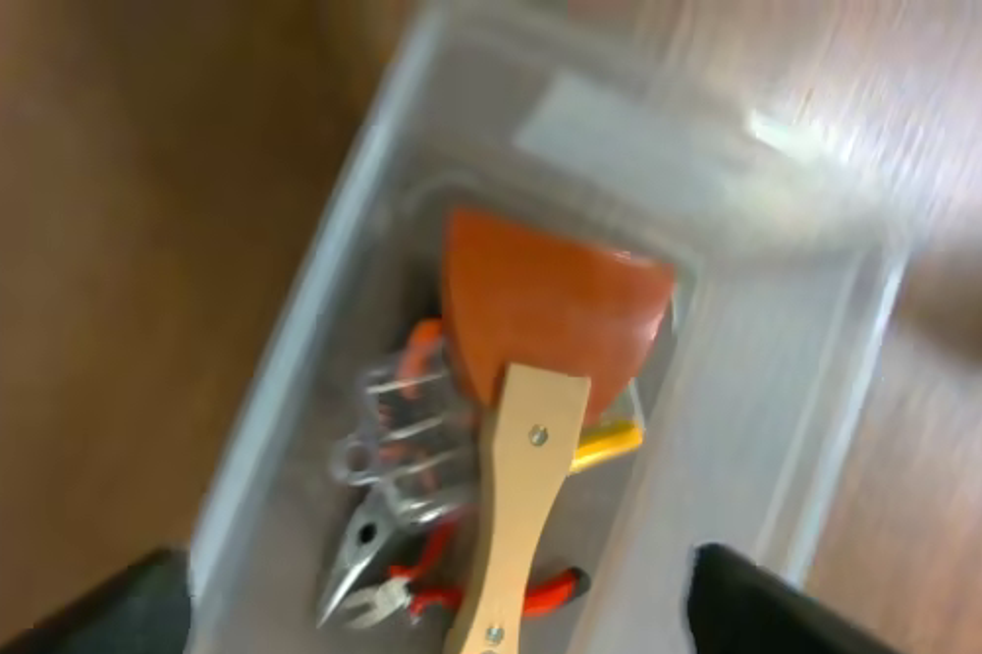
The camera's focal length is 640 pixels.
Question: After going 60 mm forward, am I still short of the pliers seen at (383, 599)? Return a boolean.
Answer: true

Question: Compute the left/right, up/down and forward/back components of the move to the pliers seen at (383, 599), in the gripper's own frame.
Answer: left: 25 mm; down: 146 mm; forward: 131 mm

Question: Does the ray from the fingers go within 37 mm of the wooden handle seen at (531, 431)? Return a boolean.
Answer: false

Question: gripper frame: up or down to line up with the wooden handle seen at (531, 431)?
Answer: down

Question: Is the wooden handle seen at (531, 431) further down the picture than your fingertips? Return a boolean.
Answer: false

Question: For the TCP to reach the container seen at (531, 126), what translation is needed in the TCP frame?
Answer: right: 34 mm; up: 44 mm; forward: 187 mm

